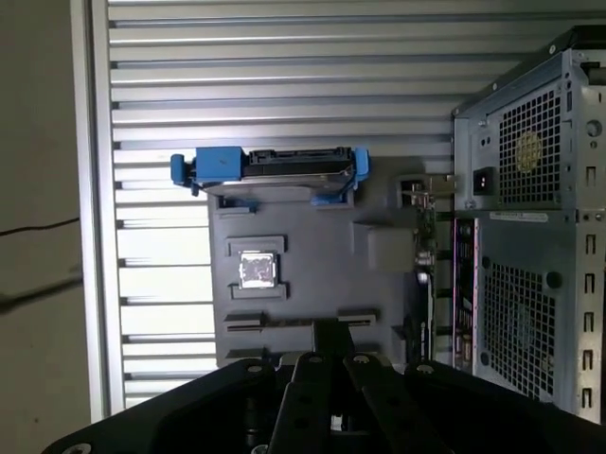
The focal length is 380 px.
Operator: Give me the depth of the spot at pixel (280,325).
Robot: I'd say 36.2 centimeters.
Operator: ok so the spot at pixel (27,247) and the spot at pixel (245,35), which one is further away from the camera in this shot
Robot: the spot at pixel (27,247)
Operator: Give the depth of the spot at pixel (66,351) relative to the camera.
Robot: 119.9 centimeters or so.
